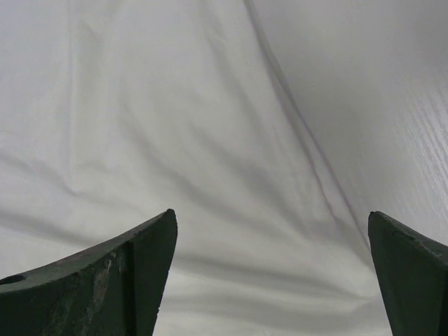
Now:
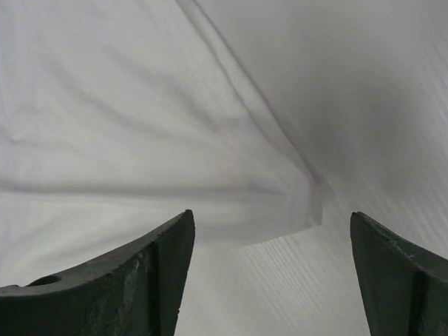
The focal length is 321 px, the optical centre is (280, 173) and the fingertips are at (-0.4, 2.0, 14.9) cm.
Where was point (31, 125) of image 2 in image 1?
[96, 181]
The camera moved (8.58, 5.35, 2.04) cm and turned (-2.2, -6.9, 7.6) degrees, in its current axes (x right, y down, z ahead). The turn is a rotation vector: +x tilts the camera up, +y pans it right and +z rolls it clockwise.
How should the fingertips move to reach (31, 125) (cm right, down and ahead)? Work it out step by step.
Match in image 1: (96, 181)
Lens distortion: small
Without the rotation = (96, 181) rotated by (2.2, 6.9, -7.6) degrees = (146, 189)
Shift in x = 146 − 31 = 115 px
Pixels from centre = 146 − 280 = -134 px
Depth = (focal length × move right − pixels from centre × move ahead) / shift = (321 × 8.58 − (-134) × 2.04) / 115 = (2754.18 − (-273.36)) / 115 = 3027.54 / 115 = 26.3 cm
Right of the camera ≈ -20.8 cm
Down from the camera ≈ -4.0 cm
Offset = (right, down, depth) − fingertips = (-20.8, -4.0, 26.3) − (-0.4, 2.0, 14.9) = (-20.4, -6.0, 11.4) cm
Between the fingers? no
